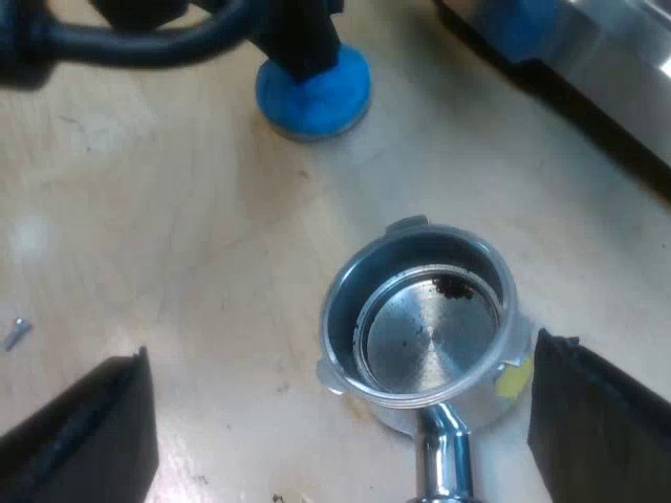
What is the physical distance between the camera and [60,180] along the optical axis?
28.0cm

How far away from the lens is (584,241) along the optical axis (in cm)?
23.2

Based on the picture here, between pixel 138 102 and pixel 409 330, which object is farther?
pixel 138 102

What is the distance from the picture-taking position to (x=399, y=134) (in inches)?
10.56

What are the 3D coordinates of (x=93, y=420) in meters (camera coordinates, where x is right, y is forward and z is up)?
(-0.032, 0.082, -0.020)

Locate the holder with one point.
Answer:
[430,330]

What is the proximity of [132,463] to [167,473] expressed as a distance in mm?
123

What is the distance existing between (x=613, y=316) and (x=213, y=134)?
0.178 meters

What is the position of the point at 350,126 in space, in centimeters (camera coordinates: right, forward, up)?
(0.2, 27.2, 5.8)

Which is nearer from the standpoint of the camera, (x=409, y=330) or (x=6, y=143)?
(x=409, y=330)

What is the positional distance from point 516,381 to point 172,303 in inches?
5.05

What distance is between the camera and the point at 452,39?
291 mm

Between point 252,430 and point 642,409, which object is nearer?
point 642,409

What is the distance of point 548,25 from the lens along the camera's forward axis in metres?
0.237

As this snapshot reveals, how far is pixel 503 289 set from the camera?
0.189m

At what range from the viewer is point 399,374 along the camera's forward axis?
0.671ft

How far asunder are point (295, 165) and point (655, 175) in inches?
5.49

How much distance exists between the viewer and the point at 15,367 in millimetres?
237
